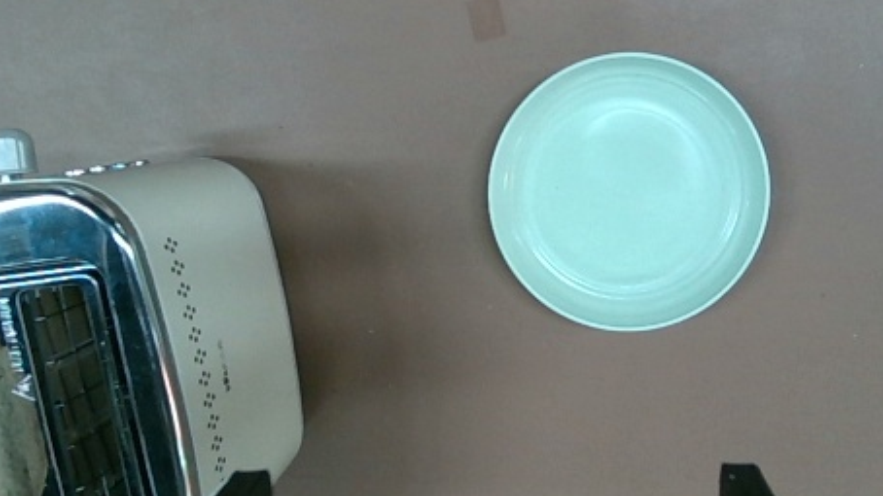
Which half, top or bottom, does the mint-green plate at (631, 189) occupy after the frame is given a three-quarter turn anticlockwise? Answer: bottom
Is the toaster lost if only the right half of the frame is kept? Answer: yes
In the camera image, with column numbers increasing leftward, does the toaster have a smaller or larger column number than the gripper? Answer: larger
